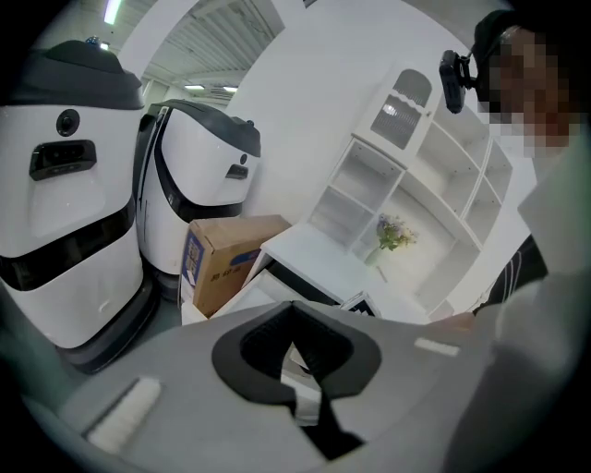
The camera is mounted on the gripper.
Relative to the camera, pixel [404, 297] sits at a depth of 0.612 metres.
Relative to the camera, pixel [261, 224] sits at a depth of 0.672 metres.
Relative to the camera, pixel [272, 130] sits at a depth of 0.868 metres.
